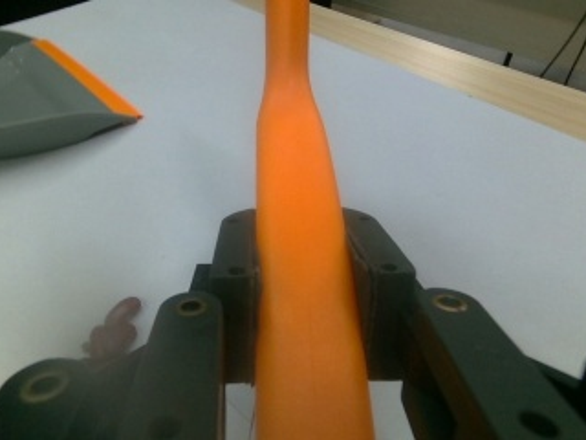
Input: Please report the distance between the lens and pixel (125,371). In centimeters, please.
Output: 6.4
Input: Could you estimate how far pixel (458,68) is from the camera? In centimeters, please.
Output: 34.5
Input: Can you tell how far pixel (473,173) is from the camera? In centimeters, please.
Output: 22.5
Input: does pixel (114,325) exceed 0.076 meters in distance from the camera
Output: Yep.
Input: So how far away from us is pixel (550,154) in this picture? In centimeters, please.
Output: 23.6
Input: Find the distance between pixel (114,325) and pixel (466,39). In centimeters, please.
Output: 149.4
